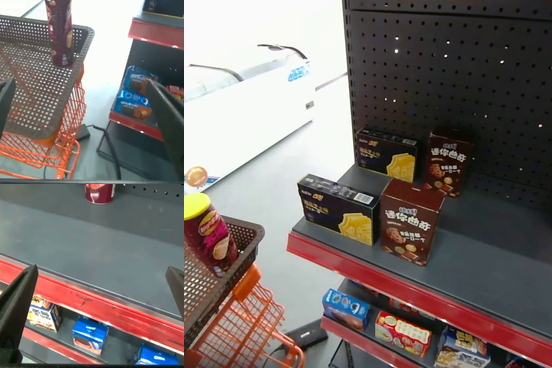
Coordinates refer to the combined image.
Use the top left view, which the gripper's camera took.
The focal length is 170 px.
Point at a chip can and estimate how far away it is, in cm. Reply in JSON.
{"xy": [60, 31], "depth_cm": 38.8}
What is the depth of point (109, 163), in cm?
99.5
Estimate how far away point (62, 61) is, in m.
0.456
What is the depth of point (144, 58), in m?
0.782
